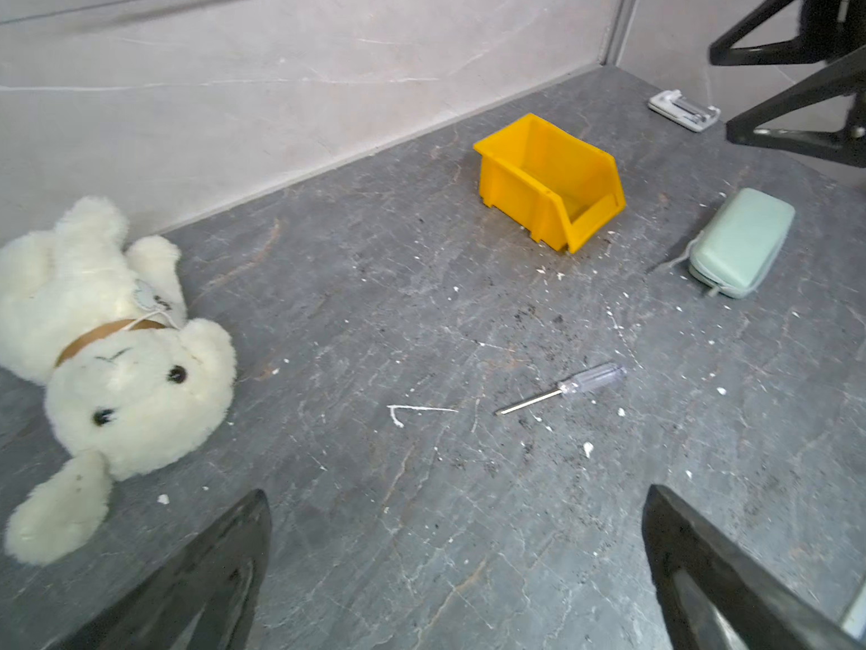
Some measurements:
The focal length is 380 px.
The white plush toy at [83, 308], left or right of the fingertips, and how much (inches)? 12.4 in left.
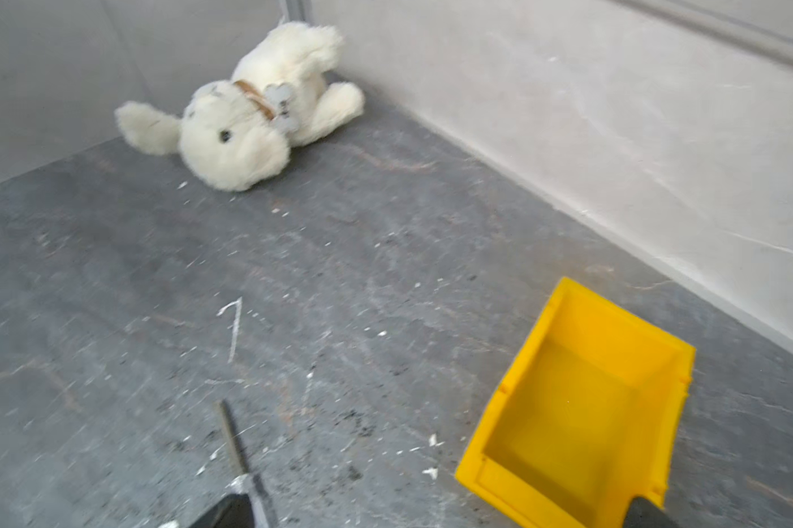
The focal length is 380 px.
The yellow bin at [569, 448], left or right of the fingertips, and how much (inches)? 4.1 in right.
